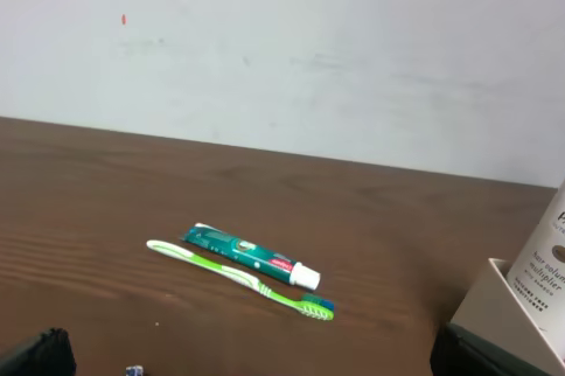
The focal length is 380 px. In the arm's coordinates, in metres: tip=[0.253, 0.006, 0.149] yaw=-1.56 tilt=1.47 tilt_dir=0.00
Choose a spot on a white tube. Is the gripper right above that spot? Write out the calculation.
White tube: pixel (560, 274)
Where the gripper would land: below the picture
Offset right in the picture: about 0.209 m
Offset up in the picture: about 0.117 m
Picture right, in the arm's axes = (cos(yaw), sin(yaw)) = (cos(-1.56), sin(-1.56)) = (0.011, -1.000)
Picture up, in the arm's axes = (-sin(yaw), cos(yaw)) = (1.000, 0.011)
Move = offset right * picture right + offset up * picture up = 0.209 * (0.011, -1.000) + 0.117 * (1.000, 0.011) = (0.119, -0.208) m
Goal = tip + move = (0.253, 0.006) + (0.119, -0.208) = (0.372, -0.202) m
Length of the move = sqrt(0.119^2 + (-0.208)^2) = 0.240 m
Lined up (within 0.02 m)? 0.240 >= 0.02, so no
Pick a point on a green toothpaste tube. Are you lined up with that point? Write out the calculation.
Green toothpaste tube: pixel (267, 262)
Where the gripper would land: below the picture
Offset right in the picture: about 0.042 m
Offset up in the picture: about 0.211 m
Picture right, in the arm's axes = (cos(yaw), sin(yaw)) = (cos(-1.56), sin(-1.56)) = (0.011, -1.000)
Picture up, in the arm's axes = (-sin(yaw), cos(yaw)) = (1.000, 0.011)
Move = offset right * picture right + offset up * picture up = 0.042 * (0.011, -1.000) + 0.211 * (1.000, 0.011) = (0.211, -0.040) m
Goal = tip + move = (0.253, 0.006) + (0.211, -0.040) = (0.464, -0.034) m
Length of the move = sqrt(0.211^2 + (-0.040)^2) = 0.215 m
Lined up (within 0.02 m)? 0.215 >= 0.02, so no
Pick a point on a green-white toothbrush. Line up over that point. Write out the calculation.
Green-white toothbrush: pixel (314, 307)
Where the gripper would land: below the picture
Offset right in the picture: about 0.082 m
Offset up in the picture: about 0.168 m
Picture right, in the arm's axes = (cos(yaw), sin(yaw)) = (cos(-1.56), sin(-1.56)) = (0.011, -1.000)
Picture up, in the arm's axes = (-sin(yaw), cos(yaw)) = (1.000, 0.011)
Move = offset right * picture right + offset up * picture up = 0.082 * (0.011, -1.000) + 0.168 * (1.000, 0.011) = (0.169, -0.080) m
Goal = tip + move = (0.253, 0.006) + (0.169, -0.080) = (0.422, -0.074) m
Length of the move = sqrt(0.169^2 + (-0.080)^2) = 0.187 m
Lined up before the move (within 0.02 m)? 0.187 >= 0.02, so no
